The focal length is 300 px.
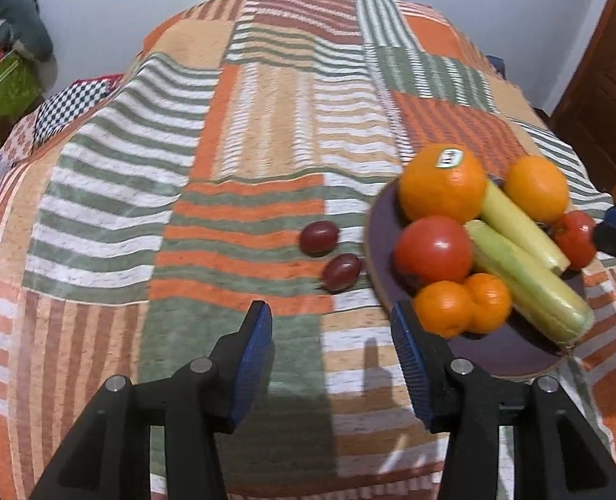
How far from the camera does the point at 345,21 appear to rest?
0.408 m

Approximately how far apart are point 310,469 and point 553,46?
225.0cm

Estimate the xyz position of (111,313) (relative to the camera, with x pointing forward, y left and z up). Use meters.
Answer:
(0.166, 0.129, -0.043)

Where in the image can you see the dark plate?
(494,352)

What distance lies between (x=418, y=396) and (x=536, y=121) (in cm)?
54.2

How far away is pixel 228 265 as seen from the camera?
0.189 m

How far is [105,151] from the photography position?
0.207 m

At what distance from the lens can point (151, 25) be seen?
85.7 cm

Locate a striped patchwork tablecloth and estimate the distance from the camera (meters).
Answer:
(233, 135), 0.263 meters

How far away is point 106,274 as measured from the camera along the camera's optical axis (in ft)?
0.595

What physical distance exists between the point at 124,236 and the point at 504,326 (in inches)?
10.89

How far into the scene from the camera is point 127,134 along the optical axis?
8.93 inches

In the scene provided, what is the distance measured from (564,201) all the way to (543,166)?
0.034 m

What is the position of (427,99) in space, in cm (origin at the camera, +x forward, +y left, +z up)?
(34.6, -15.7, 20.2)

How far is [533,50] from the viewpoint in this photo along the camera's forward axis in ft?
3.711

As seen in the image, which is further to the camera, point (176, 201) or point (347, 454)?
point (176, 201)

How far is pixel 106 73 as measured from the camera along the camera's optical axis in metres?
0.963

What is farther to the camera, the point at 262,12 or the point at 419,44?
the point at 419,44

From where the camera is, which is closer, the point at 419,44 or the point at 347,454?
the point at 347,454
